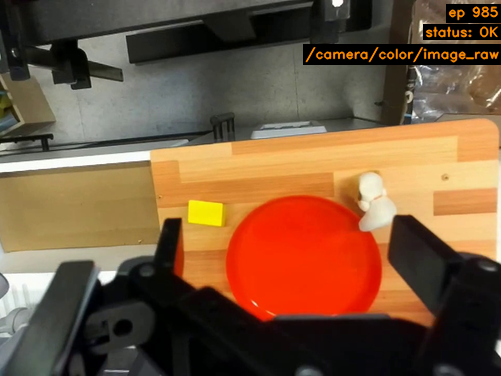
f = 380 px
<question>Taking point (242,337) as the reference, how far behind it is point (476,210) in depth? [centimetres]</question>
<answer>38.2</answer>
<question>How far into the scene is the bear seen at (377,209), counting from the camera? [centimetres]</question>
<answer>43.6</answer>
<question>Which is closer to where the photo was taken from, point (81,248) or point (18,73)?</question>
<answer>point (18,73)</answer>
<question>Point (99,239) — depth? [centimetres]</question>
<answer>61.6</answer>
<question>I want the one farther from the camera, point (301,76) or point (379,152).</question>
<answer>point (301,76)</answer>
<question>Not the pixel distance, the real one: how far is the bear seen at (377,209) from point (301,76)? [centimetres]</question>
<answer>63.8</answer>
